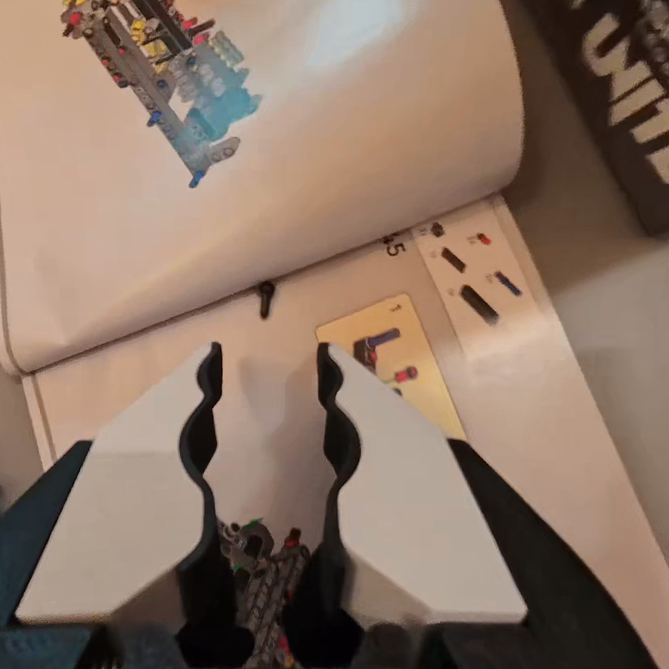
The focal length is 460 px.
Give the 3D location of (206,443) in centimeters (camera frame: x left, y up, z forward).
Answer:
(3.0, -2.6, 9.9)

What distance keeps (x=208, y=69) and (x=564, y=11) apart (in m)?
0.119

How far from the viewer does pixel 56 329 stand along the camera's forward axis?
0.519ft

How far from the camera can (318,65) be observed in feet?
0.541

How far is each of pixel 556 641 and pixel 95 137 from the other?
209 millimetres

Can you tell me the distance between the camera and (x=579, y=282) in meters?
0.169

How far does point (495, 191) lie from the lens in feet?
0.572

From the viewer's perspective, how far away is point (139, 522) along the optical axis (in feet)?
0.224

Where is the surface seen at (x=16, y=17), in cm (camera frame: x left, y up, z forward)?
(13.8, 13.4, 19.9)

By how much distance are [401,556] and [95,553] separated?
1.87 inches

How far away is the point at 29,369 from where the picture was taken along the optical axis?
162 mm

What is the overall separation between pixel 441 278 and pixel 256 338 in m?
0.067

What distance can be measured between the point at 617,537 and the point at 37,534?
0.536ft

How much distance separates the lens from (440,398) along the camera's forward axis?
0.159m

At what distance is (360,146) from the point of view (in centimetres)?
15.2

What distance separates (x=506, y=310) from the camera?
0.164 metres

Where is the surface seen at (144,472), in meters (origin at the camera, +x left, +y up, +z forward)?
(0.036, -0.026, 0.079)
